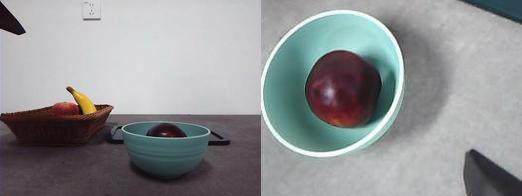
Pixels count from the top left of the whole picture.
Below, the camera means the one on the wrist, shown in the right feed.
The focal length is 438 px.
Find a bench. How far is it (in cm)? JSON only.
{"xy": [505, 120], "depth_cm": 33.6}
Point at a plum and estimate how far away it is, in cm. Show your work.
Location: (343, 88)
Edge pixels: (309, 72), (377, 106)
Size in pixels = sqrt((377 - 309)^2 + (106 - 72)^2) = 76 px
Real size: about 6.1 cm
Distance from the camera = focal length * real size / size in pixels = 438 * 6.1 / 76 = 35.2 cm
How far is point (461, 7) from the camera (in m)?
0.384
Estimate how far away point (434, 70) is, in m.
0.371
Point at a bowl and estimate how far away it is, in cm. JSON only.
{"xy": [283, 111], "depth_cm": 36.8}
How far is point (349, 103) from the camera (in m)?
0.333
